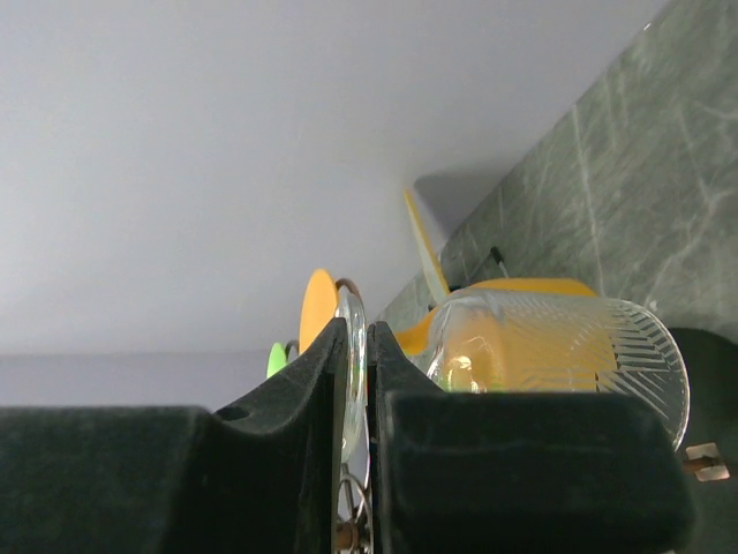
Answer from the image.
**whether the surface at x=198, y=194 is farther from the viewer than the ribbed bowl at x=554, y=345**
yes

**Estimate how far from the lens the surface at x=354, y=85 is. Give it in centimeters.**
45.9

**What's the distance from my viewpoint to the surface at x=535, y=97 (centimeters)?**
51.4

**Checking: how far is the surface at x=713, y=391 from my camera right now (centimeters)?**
35.0

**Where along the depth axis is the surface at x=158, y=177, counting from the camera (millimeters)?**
529

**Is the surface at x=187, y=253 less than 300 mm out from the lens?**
no

